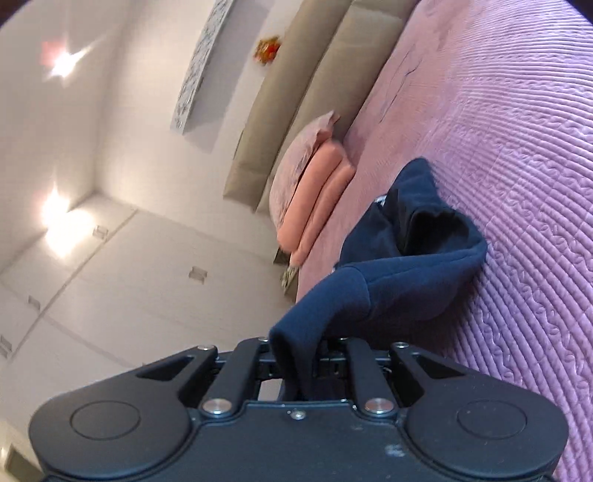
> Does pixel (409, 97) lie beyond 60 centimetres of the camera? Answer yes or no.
Yes
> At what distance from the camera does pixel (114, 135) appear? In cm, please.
Roughly 182.8 centimetres
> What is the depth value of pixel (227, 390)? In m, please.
Roughly 0.064 metres
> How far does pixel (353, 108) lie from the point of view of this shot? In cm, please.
Roughly 145.4 centimetres
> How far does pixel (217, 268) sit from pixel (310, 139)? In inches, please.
Roughly 53.0 inches
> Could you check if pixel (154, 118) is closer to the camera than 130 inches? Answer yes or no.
Yes
